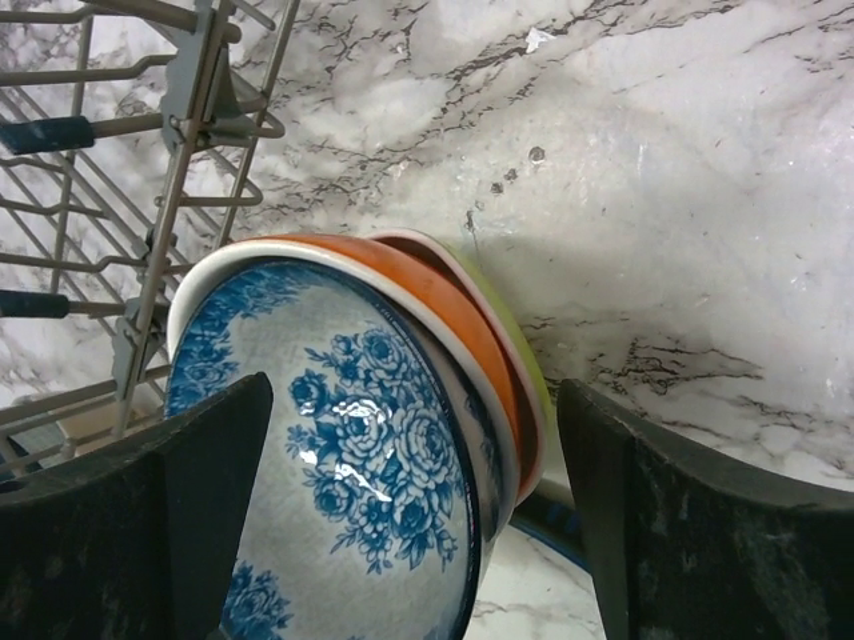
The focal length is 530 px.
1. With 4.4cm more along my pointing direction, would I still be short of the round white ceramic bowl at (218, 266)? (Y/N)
N.
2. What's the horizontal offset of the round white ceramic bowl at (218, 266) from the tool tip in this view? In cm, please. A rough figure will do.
Left: 5cm.
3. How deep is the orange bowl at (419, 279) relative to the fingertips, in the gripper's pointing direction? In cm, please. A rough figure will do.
1cm.
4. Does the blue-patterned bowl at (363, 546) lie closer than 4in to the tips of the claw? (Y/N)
Y.
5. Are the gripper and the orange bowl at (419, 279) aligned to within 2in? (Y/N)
Y.
